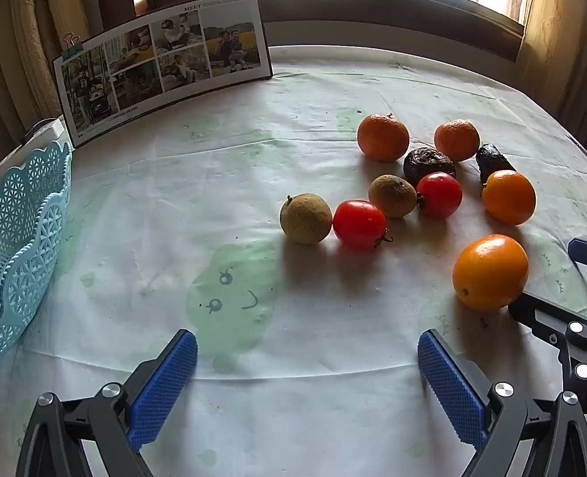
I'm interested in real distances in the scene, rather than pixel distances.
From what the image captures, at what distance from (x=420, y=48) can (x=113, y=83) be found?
745mm

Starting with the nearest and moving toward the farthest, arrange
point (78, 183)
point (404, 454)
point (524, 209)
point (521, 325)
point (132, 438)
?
point (132, 438)
point (404, 454)
point (521, 325)
point (524, 209)
point (78, 183)

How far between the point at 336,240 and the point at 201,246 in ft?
0.24

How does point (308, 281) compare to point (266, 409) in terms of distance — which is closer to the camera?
point (266, 409)

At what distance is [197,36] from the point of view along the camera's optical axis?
26.4 centimetres

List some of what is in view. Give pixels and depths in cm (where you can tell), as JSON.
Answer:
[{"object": "photo board", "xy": [162, 67], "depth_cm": 26.8}, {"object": "pale tablecloth", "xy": [220, 166], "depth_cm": 19.3}, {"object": "light-blue lace basket", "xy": [7, 250]}]

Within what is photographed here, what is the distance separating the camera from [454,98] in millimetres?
294

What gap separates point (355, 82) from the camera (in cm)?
30.6

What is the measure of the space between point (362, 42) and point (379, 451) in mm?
798

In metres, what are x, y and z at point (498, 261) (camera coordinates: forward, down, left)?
(0.095, 0.009, -0.090)

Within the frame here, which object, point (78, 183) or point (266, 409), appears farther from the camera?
point (78, 183)

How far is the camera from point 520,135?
0.25 m

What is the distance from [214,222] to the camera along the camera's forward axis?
15.7 centimetres

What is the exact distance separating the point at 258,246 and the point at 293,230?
0.90 inches

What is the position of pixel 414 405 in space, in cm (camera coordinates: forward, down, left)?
(8.9, 6.9, -5.0)

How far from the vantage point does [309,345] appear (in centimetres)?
11.0

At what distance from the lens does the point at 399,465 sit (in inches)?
2.89

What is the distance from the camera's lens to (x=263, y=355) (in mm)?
108
